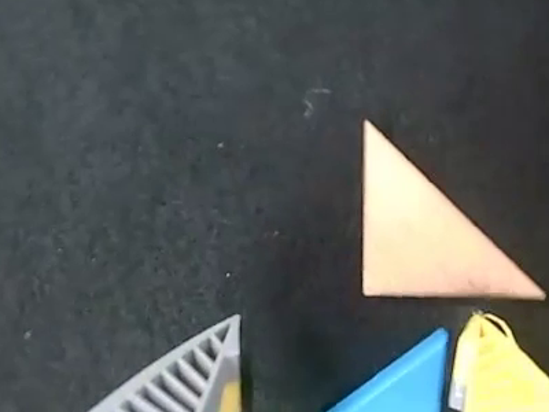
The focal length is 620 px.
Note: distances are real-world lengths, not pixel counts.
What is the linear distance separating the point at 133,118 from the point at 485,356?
8.9 centimetres

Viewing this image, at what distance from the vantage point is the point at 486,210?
13.0 cm

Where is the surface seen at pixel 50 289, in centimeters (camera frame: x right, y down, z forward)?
(-5.2, 1.9, 14.4)

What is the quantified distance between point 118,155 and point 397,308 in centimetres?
7.0

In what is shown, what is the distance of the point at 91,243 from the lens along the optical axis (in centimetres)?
14.2

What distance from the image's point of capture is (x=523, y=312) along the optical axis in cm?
12.8

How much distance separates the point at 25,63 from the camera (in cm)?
14.5

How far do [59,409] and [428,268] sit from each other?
0.296ft

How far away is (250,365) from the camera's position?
136mm

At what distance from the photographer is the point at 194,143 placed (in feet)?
0.457

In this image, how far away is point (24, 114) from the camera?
14.5 cm

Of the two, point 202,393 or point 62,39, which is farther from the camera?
point 62,39

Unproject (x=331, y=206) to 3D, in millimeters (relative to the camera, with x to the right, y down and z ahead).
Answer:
(12, 0, 134)

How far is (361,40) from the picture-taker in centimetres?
13.5

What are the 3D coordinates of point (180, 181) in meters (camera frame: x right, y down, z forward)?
(-0.021, -0.005, 0.139)

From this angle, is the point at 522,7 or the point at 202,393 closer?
the point at 202,393

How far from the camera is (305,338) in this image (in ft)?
0.441

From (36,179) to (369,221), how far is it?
7.6 centimetres

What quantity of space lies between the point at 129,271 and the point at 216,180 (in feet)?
0.094

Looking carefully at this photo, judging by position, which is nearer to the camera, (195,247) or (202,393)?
(202,393)

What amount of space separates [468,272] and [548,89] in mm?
41
